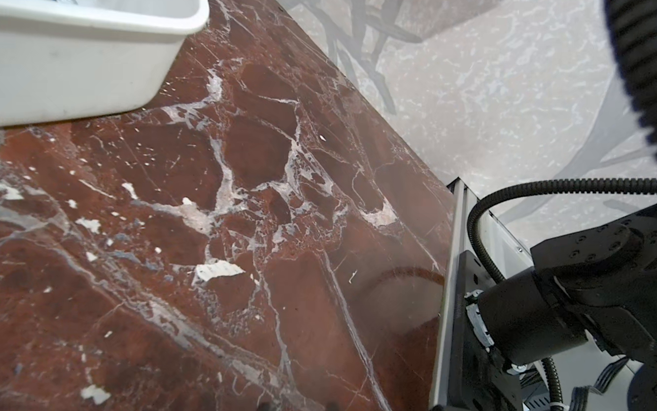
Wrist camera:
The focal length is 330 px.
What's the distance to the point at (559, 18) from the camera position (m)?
0.477 m.

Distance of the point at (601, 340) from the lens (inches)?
9.5 in.

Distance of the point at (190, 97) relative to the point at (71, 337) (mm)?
175 mm.

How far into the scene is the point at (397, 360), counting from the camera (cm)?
21.9 cm.

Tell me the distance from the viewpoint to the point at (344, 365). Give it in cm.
18.6 cm.

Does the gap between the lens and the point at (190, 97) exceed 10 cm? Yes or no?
Yes.

